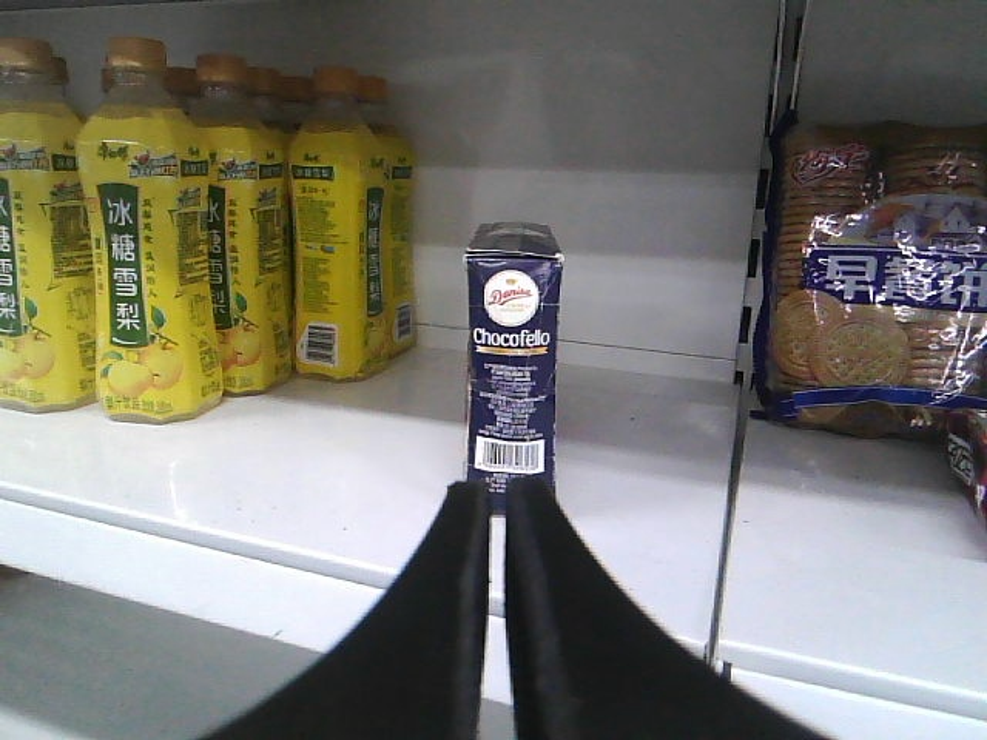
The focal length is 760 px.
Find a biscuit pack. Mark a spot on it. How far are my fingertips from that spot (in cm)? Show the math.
Where the fingertips would meet: pixel (492, 535), depth ~ 12.0 cm
Biscuit pack: pixel (872, 332), depth ~ 44.3 cm
Forward = object depth - fingertip depth = 44.3 - 12.0 = 32.3 cm
Right of the fingertips ~ 22.0 cm
Down from the fingertips ~ -3.8 cm
Straight-line distance = sqrt(forward**2 + right**2 + down**2) = sqrt(32.3**2 + 22.0**2 + (-3.8)**2) = 39.3 cm
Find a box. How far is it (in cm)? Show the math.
Location: (512, 258)
Edges: (469, 367), (555, 367)
Size in pixels = 555 - 469 = 86 px
Physical size ~ 3.7 cm
Distance = focal length * physical size / size in pixels = 760 * 3.7 / 86 = 32.7 cm
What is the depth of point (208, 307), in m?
0.466
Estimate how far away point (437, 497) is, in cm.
37.0
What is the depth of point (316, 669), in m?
0.068
